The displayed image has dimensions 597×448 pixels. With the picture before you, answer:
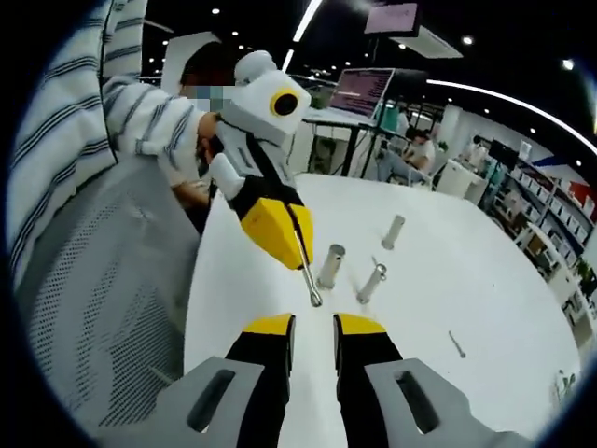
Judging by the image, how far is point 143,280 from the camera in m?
0.16

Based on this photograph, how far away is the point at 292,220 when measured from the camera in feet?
0.46

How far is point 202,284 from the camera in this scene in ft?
0.72

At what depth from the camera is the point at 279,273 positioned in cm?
26.1

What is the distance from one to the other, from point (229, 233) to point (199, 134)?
17.0 centimetres

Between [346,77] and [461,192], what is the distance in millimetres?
3146

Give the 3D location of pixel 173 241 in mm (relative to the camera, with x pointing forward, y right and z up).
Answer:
(231, -188, -18)

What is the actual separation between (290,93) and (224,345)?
248mm

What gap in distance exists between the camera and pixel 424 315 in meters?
0.23

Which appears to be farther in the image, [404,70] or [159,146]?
[404,70]

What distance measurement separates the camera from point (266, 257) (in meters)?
0.28

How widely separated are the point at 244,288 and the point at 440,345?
27.7cm

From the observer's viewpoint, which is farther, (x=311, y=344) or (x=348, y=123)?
(x=348, y=123)

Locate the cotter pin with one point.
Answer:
(307,267)

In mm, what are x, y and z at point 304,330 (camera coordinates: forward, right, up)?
(200, -4, -114)

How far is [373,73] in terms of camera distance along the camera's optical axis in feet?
1.81

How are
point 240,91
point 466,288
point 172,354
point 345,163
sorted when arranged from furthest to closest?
point 345,163 → point 466,288 → point 172,354 → point 240,91

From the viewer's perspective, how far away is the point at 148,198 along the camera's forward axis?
19.2 centimetres
